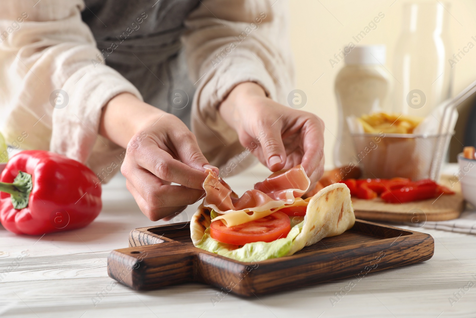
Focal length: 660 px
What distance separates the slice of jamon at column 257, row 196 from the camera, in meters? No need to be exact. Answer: Close to 0.62 m.
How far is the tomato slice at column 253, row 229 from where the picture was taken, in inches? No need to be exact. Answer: Its depth is about 23 in.
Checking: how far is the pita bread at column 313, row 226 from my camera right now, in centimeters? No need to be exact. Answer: Close to 58 cm.
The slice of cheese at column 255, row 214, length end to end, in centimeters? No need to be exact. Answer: I'd say 9 cm.
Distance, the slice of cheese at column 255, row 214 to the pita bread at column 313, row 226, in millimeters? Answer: Just about 56 mm.
